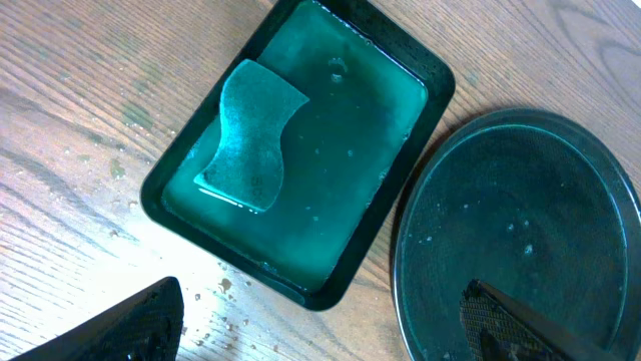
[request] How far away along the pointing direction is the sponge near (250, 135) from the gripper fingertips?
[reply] 19.2 cm
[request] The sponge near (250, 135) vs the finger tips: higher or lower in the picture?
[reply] higher
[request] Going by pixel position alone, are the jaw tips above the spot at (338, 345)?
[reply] yes
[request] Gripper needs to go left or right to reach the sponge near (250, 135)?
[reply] left
